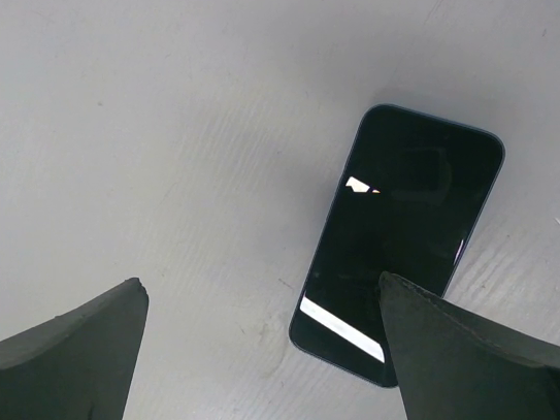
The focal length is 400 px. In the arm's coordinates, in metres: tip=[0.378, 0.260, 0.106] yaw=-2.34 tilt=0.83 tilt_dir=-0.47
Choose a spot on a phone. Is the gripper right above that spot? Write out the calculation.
Phone: pixel (399, 237)
Spot straight below the gripper: (310, 254)
Offset right in the image ≈ 0.048 m
Offset up in the image ≈ 0.011 m
Image right, in the arm's axes = (cos(yaw), sin(yaw)) = (cos(-2.34), sin(-2.34)) = (-0.696, -0.718)
Image up, in the arm's axes = (-sin(yaw), cos(yaw)) = (0.718, -0.696)
Move = offset right × image right + offset up × image up = 0.048 × (-0.696, -0.718) + 0.011 × (0.718, -0.696) = (-0.026, -0.042) m
Goal = tip + move = (0.378, 0.260) + (-0.026, -0.042) = (0.352, 0.218) m
Distance to move = √((-0.026)² + (-0.042)²) = 0.049 m
Lined up (within 0.02 m)? 0.049 ≥ 0.02, so no
